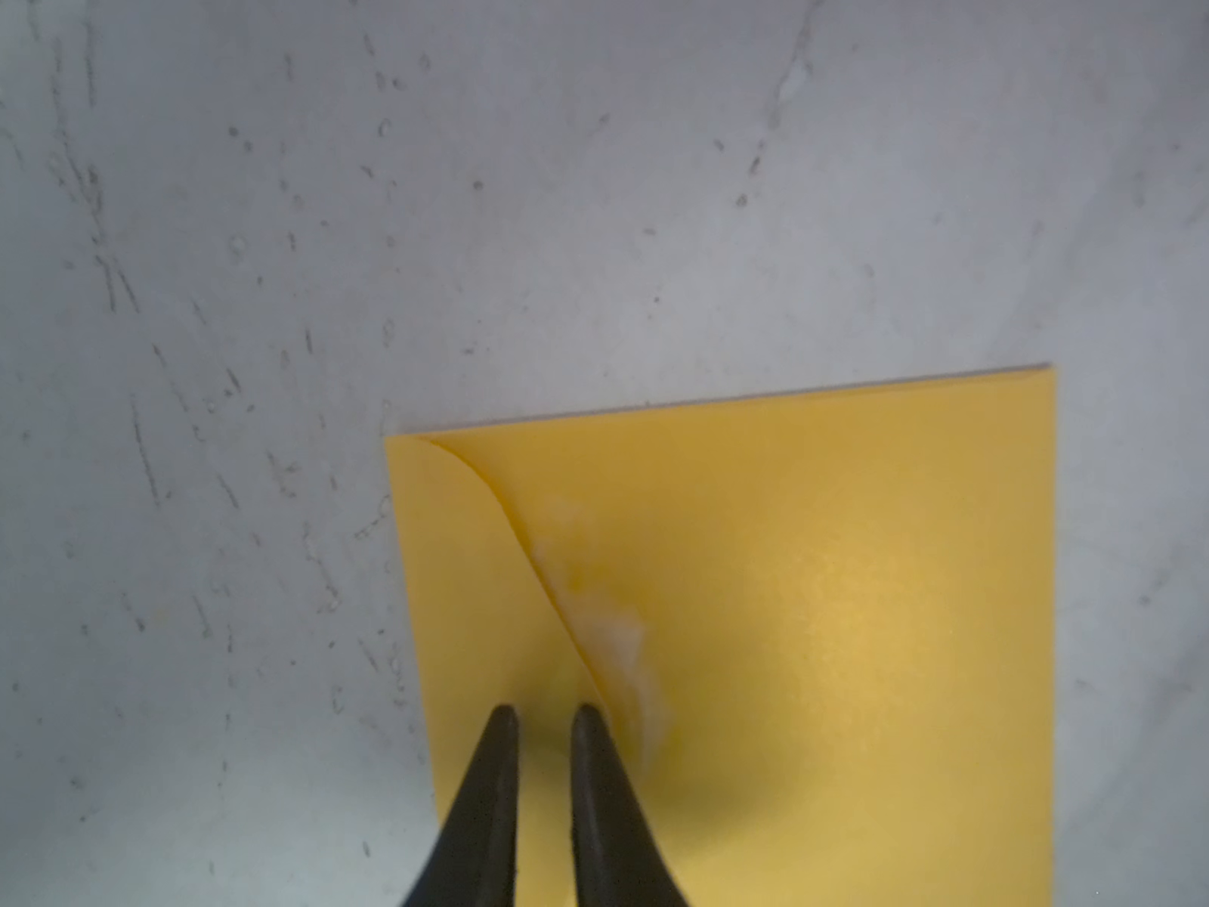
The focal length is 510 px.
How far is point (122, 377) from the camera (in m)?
0.103
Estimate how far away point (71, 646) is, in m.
0.114
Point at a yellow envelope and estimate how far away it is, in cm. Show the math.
Pixel: (771, 571)
Edges: (414, 638), (1052, 638)
Apparent size = 1052 - 414 = 638 px
Real size: about 11.1 cm
Distance = focal length * real size / apparent size = 510 * 11.1 / 638 = 8.9 cm
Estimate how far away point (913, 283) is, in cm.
8.0
